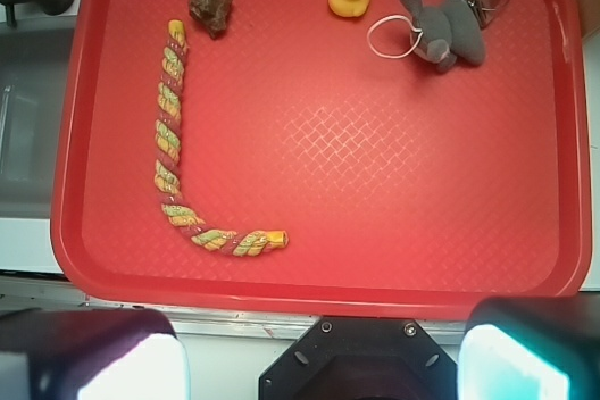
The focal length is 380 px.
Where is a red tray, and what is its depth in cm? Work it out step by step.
Position in the image: (426, 192)
Edge pixels: (64, 115), (586, 135)
Size in pixels = sqrt((586 - 64)^2 + (135 - 115)^2) = 522 px
Actual size ≈ 42.0 cm
Distance from the camera = focal length * actual size / size in pixels = 380 * 42.0 / 522 = 30.6 cm
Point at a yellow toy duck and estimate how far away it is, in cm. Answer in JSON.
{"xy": [348, 0], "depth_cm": 29.6}
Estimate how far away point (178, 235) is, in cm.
29.4
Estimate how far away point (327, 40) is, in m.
0.308
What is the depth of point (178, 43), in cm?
29.8
